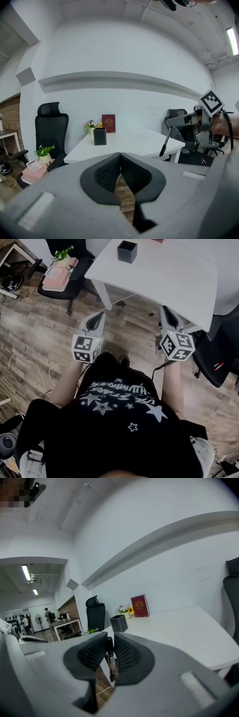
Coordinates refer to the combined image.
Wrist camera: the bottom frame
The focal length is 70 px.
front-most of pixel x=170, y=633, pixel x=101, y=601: pixel x=170, y=633
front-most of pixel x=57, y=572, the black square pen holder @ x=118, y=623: the black square pen holder @ x=118, y=623
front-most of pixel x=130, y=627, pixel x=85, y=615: pixel x=130, y=627
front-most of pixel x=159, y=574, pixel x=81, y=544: pixel x=159, y=574
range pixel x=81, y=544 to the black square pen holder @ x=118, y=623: 164.5cm
